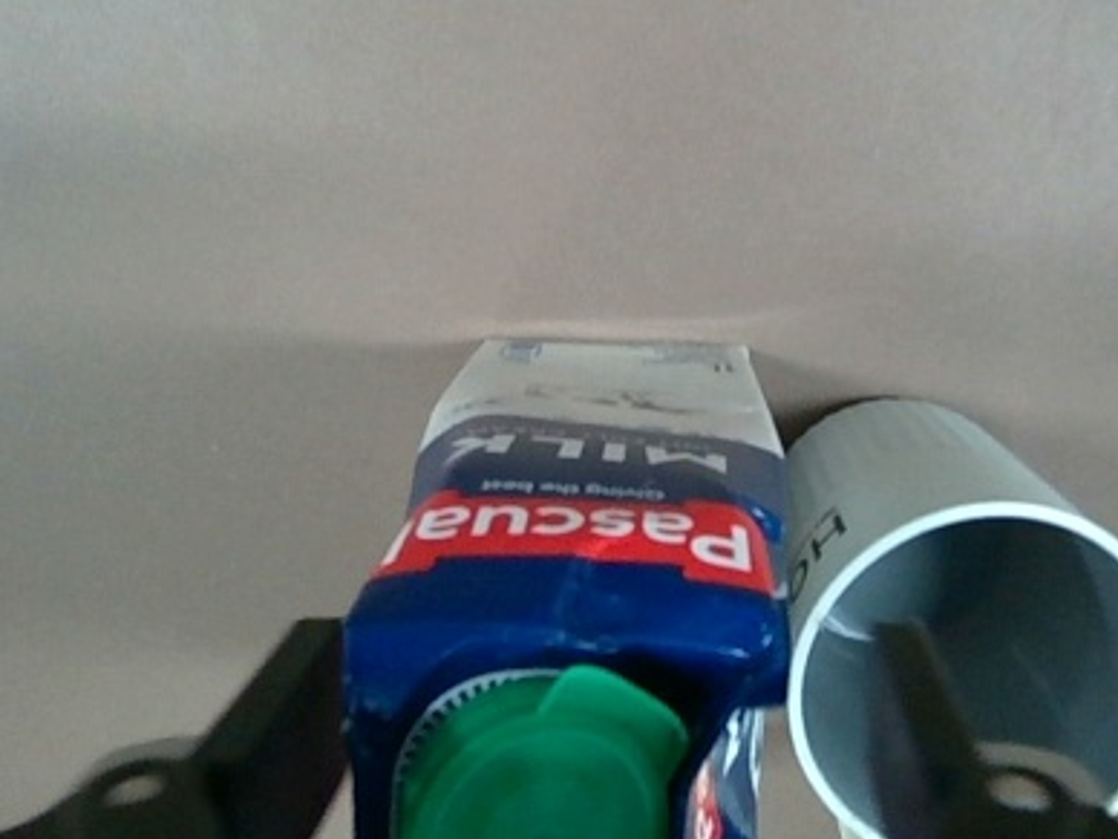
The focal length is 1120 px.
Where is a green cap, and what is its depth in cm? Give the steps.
Pixel: (531, 814)
Edges: (399, 815), (667, 815)
Size in the image = 667 - 399 = 268 px
True size: about 3.2 cm
Distance from the camera = focal length * true size / size in the image = 1120 * 3.2 / 268 = 13.4 cm
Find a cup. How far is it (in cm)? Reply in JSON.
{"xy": [920, 520], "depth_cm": 22.6}
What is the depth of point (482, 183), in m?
0.305
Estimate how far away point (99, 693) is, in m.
0.326
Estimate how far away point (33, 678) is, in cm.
32.5
